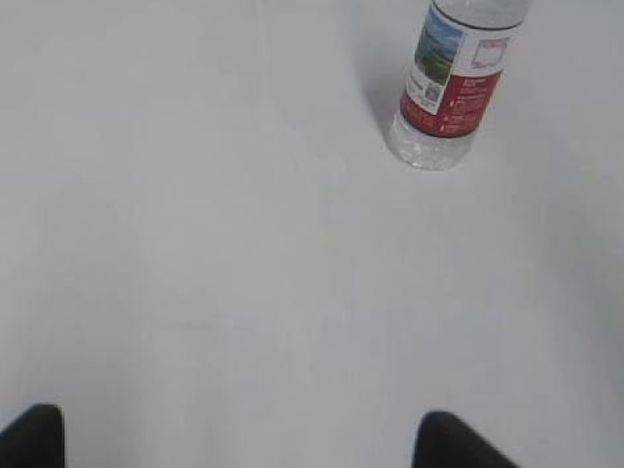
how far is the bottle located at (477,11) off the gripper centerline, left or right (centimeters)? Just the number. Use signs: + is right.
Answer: 14.5
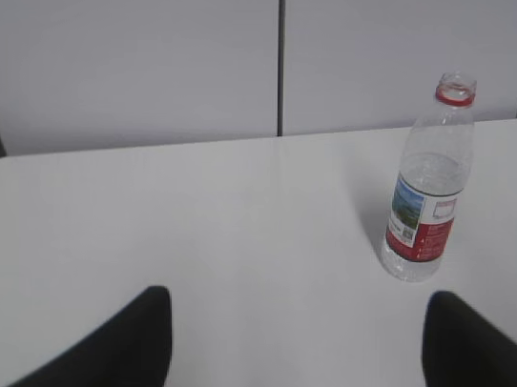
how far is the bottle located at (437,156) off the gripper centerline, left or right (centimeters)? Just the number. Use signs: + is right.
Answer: 11.9
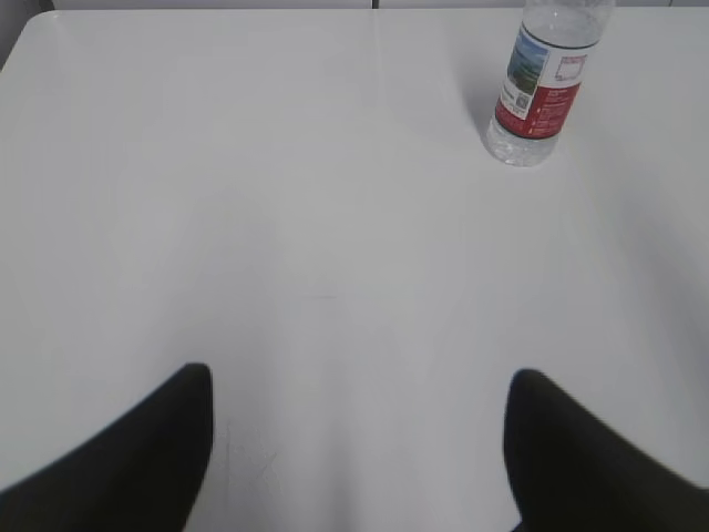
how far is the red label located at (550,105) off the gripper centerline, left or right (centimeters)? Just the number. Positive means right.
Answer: 15.2
